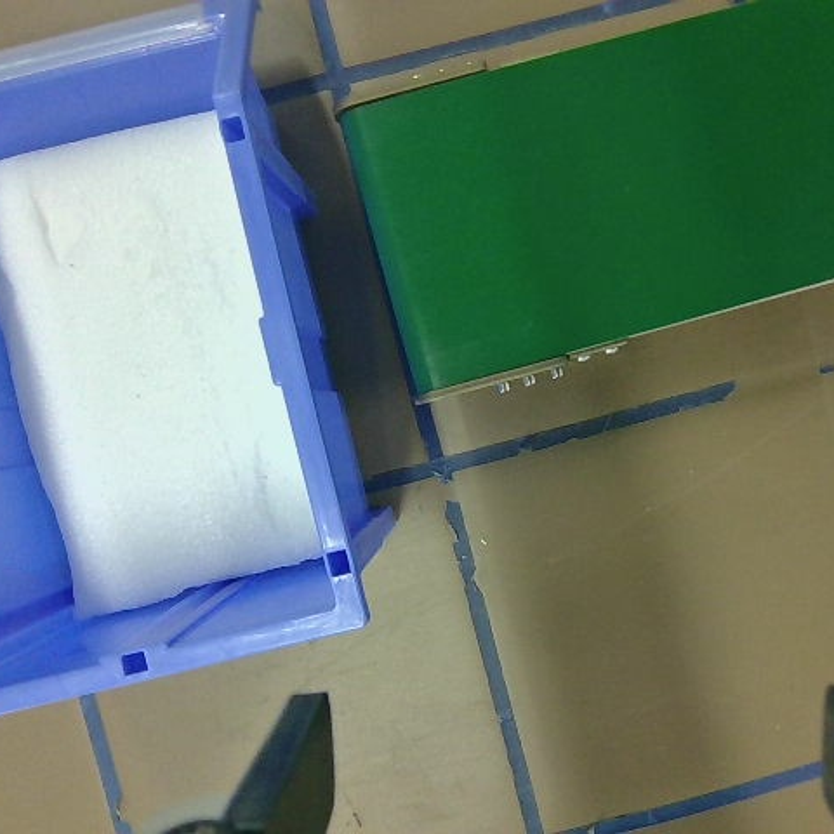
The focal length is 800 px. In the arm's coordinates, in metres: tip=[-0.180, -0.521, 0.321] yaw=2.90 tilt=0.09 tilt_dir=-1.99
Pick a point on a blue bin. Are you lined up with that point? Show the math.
Blue bin: at (19, 650)
Going straight down, the gripper lands at: (521, 506)
Offset right in the image: about -0.253 m
Offset up in the image: about -0.059 m
Image right, in the arm's axes = (cos(yaw), sin(yaw)) = (cos(2.90), sin(2.90)) = (-0.971, 0.239)
Image up, in the arm's axes = (-sin(yaw), cos(yaw)) = (-0.239, -0.971)
Move = offset right * image right + offset up * image up = -0.253 * (-0.971, 0.239) + (-0.059) * (-0.239, -0.971) = (0.260, -0.003) m
New position = tip + move = (-0.180, -0.521) + (0.260, -0.003) = (0.080, -0.524) m
Distance to move = sqrt(0.260^2 + (-0.003)^2) = 0.260 m
Lined up (within 0.02 m)? 0.260 >= 0.02, so no
